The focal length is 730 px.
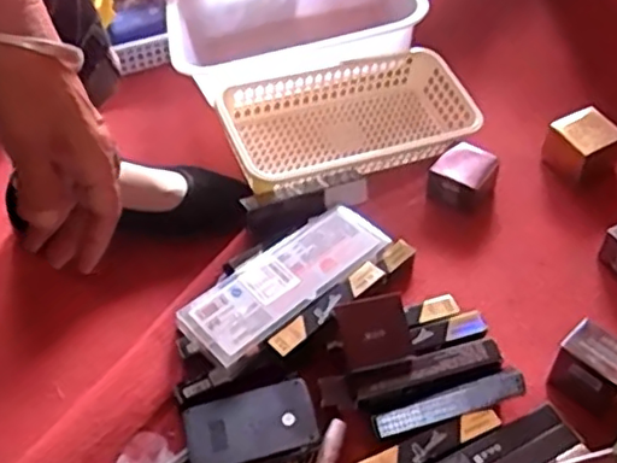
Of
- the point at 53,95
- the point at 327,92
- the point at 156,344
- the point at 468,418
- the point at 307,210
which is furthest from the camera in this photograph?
the point at 327,92

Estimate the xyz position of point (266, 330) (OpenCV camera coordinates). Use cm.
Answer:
(-3.4, 8.1, 59.2)

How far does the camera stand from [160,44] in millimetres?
871

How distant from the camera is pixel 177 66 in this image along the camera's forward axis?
0.804m

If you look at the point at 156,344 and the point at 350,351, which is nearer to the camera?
the point at 350,351

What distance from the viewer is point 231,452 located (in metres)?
0.537

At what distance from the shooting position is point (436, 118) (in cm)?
81.6

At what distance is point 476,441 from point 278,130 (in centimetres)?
38.1

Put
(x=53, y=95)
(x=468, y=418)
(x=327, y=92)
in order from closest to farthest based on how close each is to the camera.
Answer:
1. (x=53, y=95)
2. (x=468, y=418)
3. (x=327, y=92)

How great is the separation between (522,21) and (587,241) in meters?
0.353

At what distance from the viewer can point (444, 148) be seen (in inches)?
29.99

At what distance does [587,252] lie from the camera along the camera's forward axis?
70.7 cm

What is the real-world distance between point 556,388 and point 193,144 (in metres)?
0.460

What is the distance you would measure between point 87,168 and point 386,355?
0.280 meters

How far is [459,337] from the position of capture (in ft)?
1.998

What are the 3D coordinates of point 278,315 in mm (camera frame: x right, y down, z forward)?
(-25, 70, 606)

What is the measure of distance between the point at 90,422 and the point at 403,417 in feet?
0.821

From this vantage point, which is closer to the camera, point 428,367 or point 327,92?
point 428,367

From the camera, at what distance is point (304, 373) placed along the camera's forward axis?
1.940ft

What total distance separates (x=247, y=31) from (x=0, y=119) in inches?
24.13

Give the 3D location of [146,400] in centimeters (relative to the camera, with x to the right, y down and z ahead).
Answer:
(-13.4, 14.0, 59.9)

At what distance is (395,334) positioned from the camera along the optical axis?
1.857ft

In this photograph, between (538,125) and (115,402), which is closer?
(115,402)
